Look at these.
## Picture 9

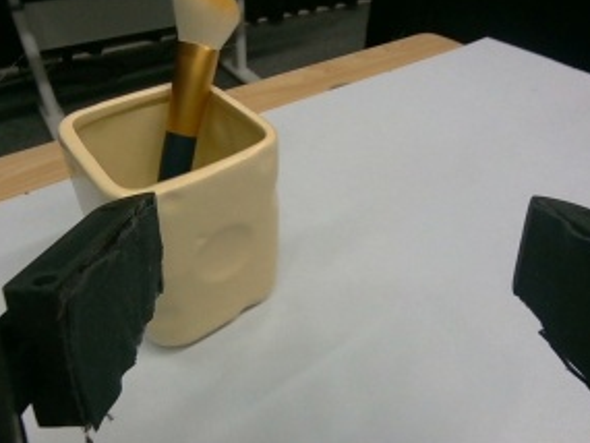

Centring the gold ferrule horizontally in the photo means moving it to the right.
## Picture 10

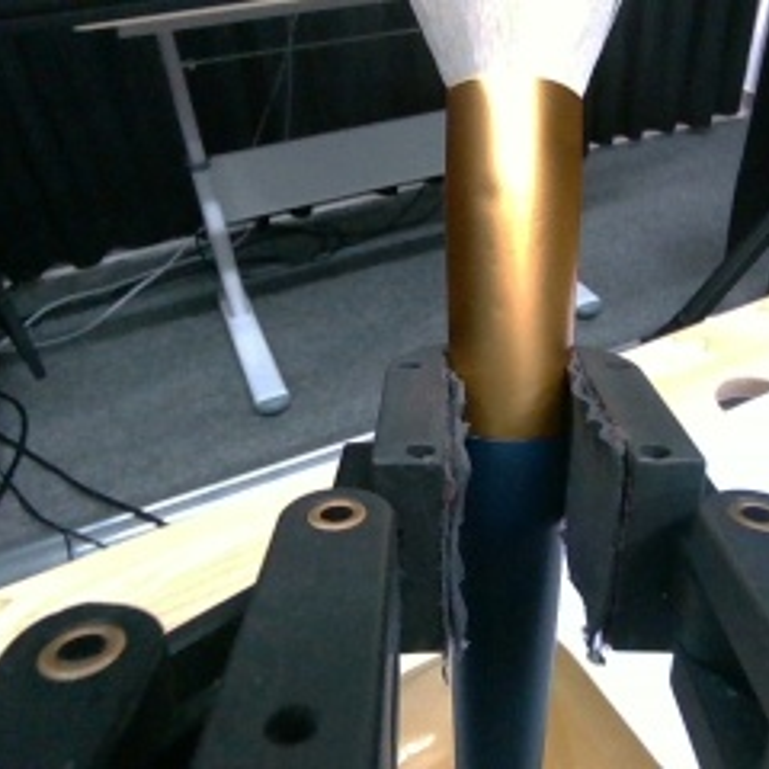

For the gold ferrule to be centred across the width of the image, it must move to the left.
